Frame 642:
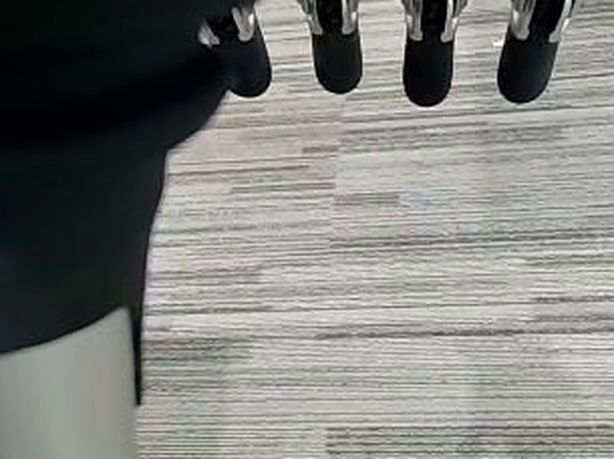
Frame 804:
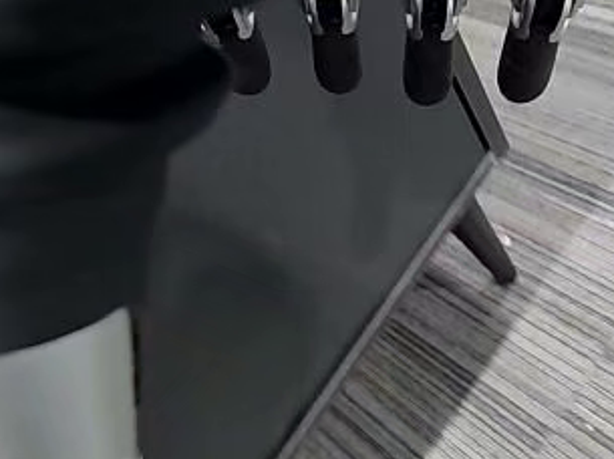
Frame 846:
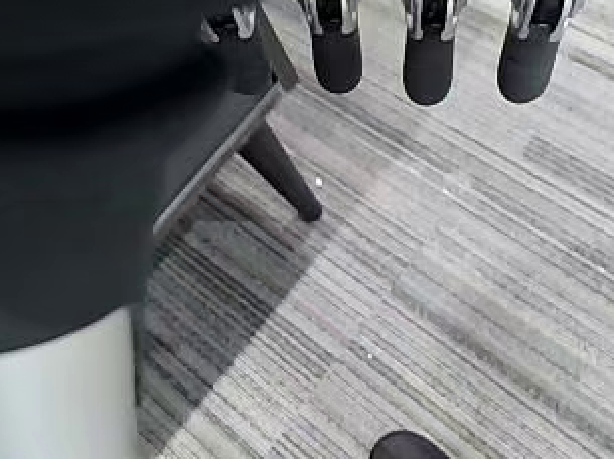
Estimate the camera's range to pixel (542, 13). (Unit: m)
About 0.134 metres.

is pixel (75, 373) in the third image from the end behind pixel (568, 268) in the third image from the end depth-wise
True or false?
False

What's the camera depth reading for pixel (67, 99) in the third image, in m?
0.064 metres or so.

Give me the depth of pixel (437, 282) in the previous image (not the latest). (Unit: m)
0.689 metres or so.

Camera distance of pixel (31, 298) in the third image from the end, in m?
Somewhere near 0.071 metres.

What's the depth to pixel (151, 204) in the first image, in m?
About 0.083 metres.

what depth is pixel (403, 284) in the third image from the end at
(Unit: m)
The camera is 0.718 metres from pixel (403, 284) in the third image from the end.

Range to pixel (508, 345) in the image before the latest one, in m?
Roughly 0.618 metres from the viewpoint.

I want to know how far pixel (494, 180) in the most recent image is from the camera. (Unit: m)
The depth is 0.639 metres.

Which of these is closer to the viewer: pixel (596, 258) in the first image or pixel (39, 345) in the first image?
Pixel (39, 345) in the first image is closer.

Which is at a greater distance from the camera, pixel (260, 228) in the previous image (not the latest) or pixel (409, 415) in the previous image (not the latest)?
Pixel (409, 415) in the previous image (not the latest) is the farther one.

